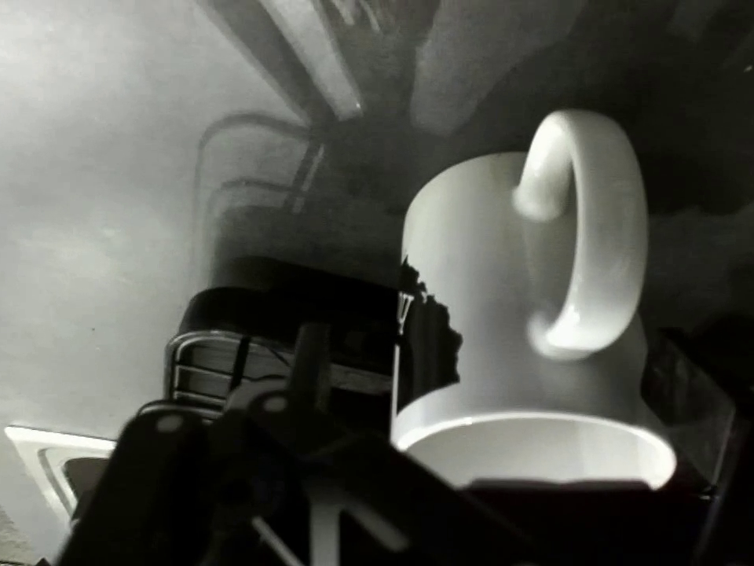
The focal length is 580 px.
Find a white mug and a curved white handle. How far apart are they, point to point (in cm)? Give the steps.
White mug: at (518, 407), depth ~ 15.5 cm
Curved white handle: at (581, 148), depth ~ 15.8 cm
Gap across the image ~ 7.3 cm
Depth gap = 15.8 - 15.5 = 0.3 cm
Straight-line distance = sqrt(gap across the image**2 + depth gap**2) = sqrt(7.3**2 + 0.3**2) = 7.3 cm
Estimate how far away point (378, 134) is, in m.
0.22
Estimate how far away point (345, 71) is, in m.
0.20
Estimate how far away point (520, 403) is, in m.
0.15
